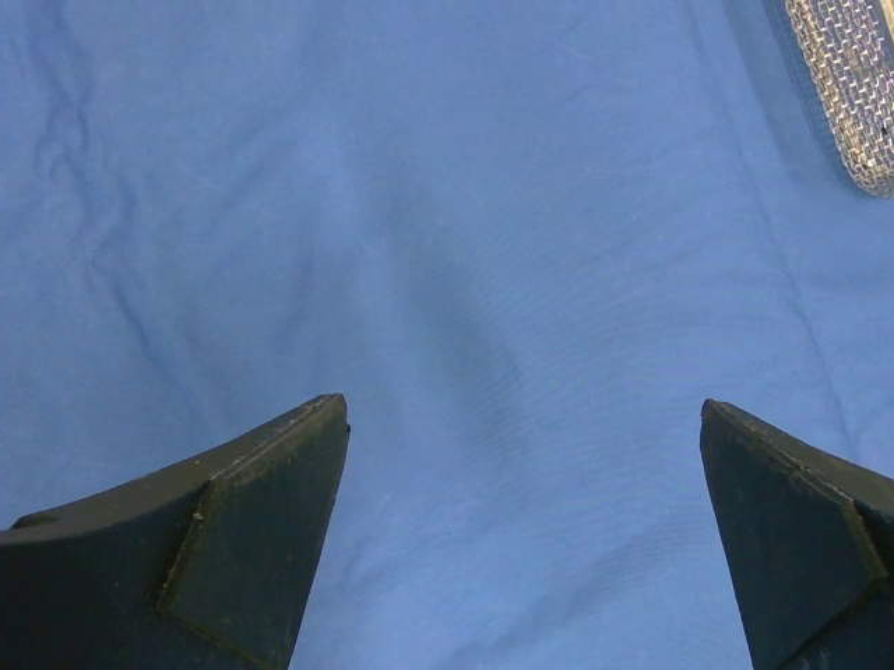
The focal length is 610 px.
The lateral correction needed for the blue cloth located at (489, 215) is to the left.
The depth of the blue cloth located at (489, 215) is 30.0 centimeters.
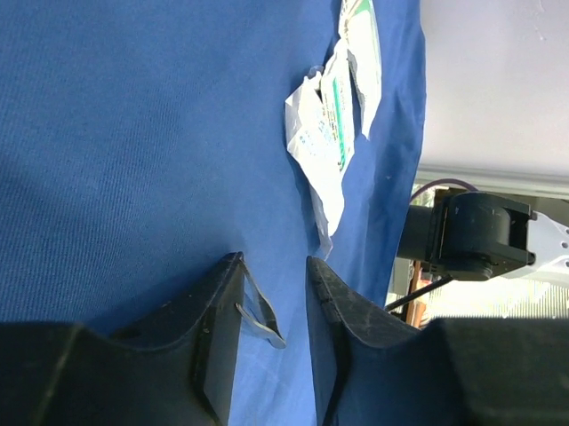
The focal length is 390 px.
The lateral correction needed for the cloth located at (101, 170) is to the left.
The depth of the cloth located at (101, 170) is 8.3 centimeters.
